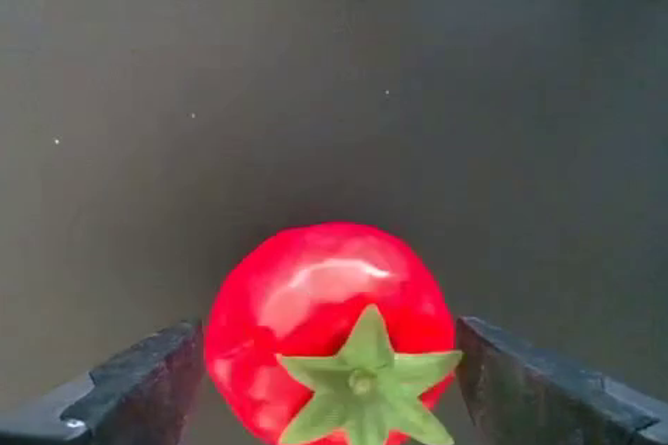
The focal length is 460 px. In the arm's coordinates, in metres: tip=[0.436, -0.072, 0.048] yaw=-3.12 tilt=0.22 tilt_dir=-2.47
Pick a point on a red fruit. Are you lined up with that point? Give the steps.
Red fruit: at (329, 337)
Spot straight below the gripper: (333, 336)
Offset right in the image: about -0.003 m
Offset up in the image: about 0.002 m
Image right, in the arm's axes = (cos(yaw), sin(yaw)) = (cos(-3.12), sin(-3.12)) = (-1.000, -0.022)
Image up, in the arm's axes = (-sin(yaw), cos(yaw)) = (0.022, -1.000)
Move = offset right * image right + offset up * image up = -0.003 * (-1.000, -0.022) + 0.002 * (0.022, -1.000) = (0.003, -0.002) m
Goal = tip + move = (0.436, -0.072) + (0.003, -0.002) = (0.439, -0.074) m
Distance to move = sqrt(0.003^2 + (-0.002)^2) = 0.004 m
Lined up (within 0.02 m)? 0.004 < 0.02, so yes
